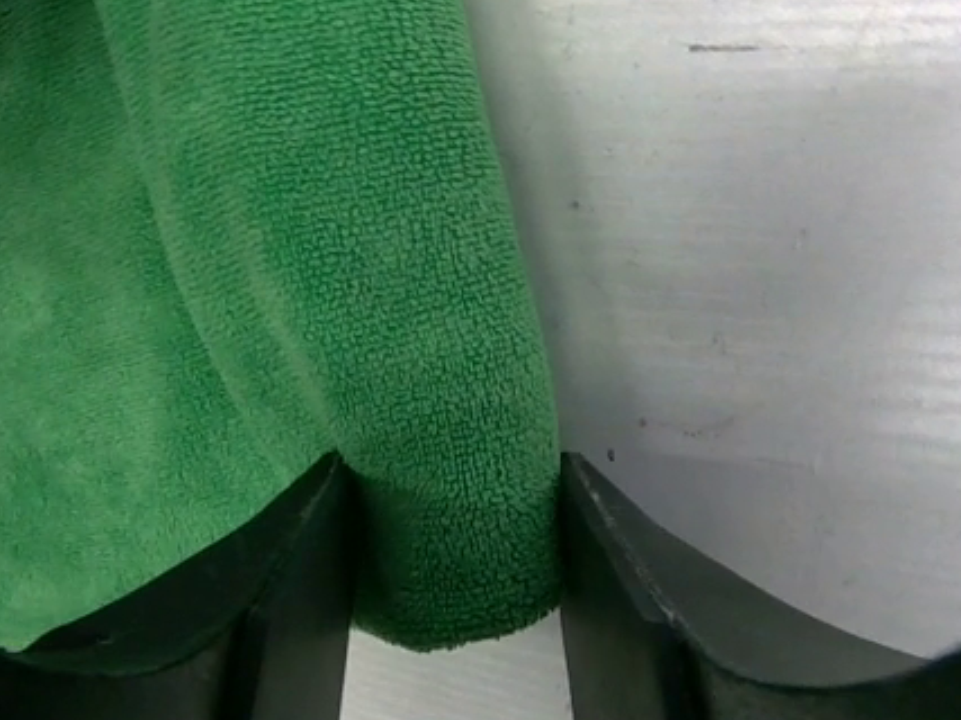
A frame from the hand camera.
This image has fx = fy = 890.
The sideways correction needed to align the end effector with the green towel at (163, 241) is 4.7 cm left.
